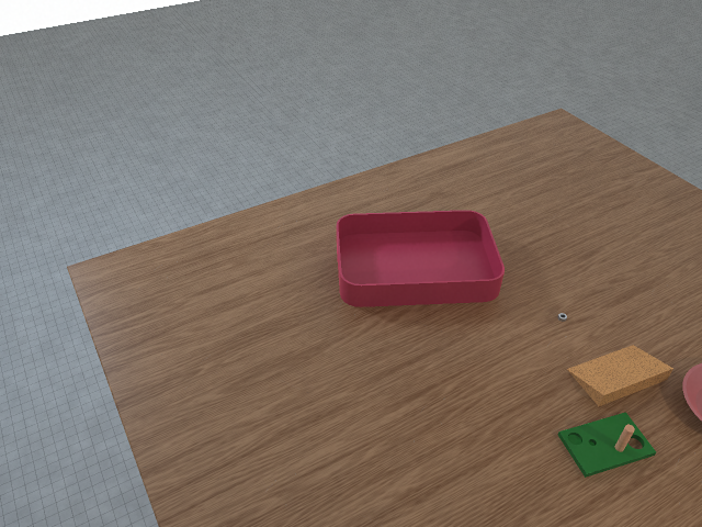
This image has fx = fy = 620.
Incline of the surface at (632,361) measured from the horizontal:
20°
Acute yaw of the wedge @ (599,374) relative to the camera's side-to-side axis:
22°
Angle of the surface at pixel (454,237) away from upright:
90°
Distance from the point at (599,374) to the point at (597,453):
0.138 m
